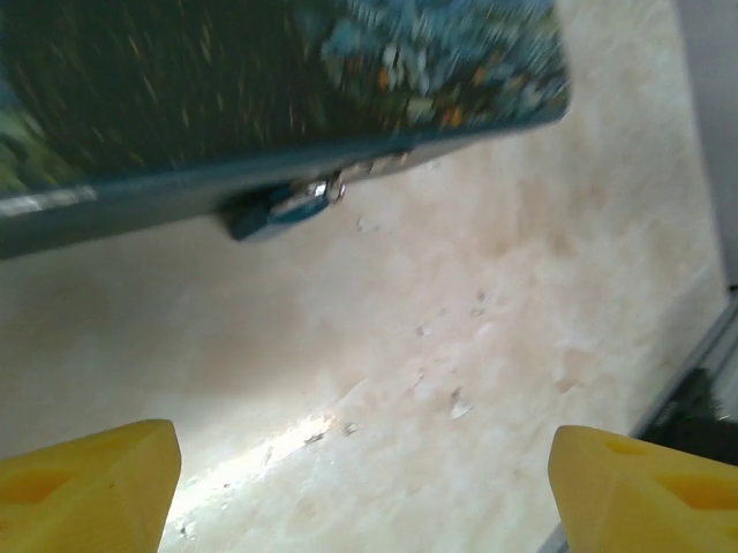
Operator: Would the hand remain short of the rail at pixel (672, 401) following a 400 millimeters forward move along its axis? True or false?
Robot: False.
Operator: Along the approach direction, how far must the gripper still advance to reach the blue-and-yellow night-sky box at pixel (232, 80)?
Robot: 14 millimeters.
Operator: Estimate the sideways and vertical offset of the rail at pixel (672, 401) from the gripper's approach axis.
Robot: Right: 257 millimeters, down: 183 millimeters.
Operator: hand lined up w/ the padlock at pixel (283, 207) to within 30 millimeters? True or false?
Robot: False.
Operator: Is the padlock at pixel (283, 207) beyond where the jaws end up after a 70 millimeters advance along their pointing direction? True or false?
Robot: False.
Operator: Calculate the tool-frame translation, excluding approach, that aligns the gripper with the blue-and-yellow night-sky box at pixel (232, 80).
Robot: Left: 23 millimeters, up: 69 millimeters.
